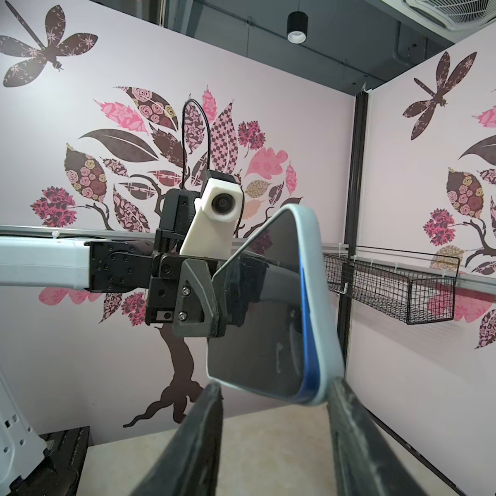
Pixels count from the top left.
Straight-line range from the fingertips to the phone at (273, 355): 2.4cm.
